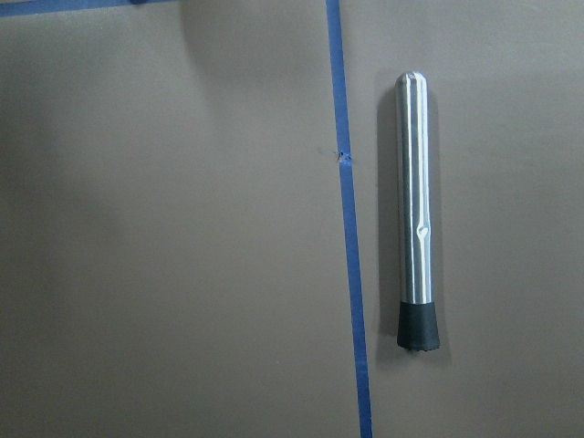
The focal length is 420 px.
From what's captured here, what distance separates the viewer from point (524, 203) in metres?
0.34

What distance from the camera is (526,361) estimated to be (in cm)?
34.5

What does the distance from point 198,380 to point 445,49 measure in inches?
12.77

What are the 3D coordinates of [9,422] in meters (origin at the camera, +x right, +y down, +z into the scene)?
(-0.228, 0.161, 0.339)

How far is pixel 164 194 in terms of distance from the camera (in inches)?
13.00

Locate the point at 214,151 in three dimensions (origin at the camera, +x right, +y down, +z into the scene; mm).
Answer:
(-60, -54, 329)

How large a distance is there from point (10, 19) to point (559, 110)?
429mm

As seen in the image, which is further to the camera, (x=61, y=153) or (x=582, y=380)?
(x=582, y=380)

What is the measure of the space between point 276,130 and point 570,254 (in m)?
0.26

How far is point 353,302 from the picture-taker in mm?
339

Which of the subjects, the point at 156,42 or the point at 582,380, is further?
the point at 582,380

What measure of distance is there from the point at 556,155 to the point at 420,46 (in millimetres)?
138

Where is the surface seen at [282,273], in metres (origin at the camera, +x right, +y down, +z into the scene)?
(-0.008, 0.041, 0.336)

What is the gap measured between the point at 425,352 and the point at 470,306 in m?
0.05

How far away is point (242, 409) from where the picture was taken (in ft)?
1.12

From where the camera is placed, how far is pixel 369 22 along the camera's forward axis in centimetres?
32.5

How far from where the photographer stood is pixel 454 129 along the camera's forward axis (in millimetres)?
332

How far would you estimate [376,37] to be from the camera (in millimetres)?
326

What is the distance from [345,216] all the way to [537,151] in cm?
16.0

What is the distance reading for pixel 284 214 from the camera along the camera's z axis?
333mm
